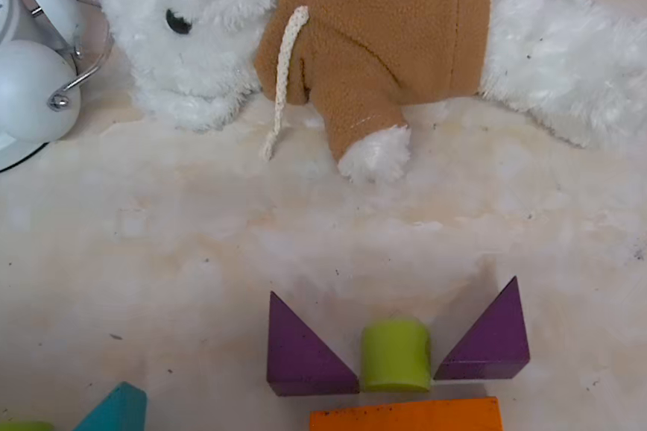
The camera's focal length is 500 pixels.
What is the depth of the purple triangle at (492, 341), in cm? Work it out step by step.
Physical size ≈ 2.8 cm
Edges: (473, 325), (522, 367)
Size in pixels = √((522 - 473)² + (367 - 325)²) = 65 px
Distance = focal length × physical size / size in pixels = 500 × 2.8 / 65 = 21.5 cm
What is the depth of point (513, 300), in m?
0.241
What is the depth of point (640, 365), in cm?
26.0
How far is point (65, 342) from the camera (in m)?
0.257
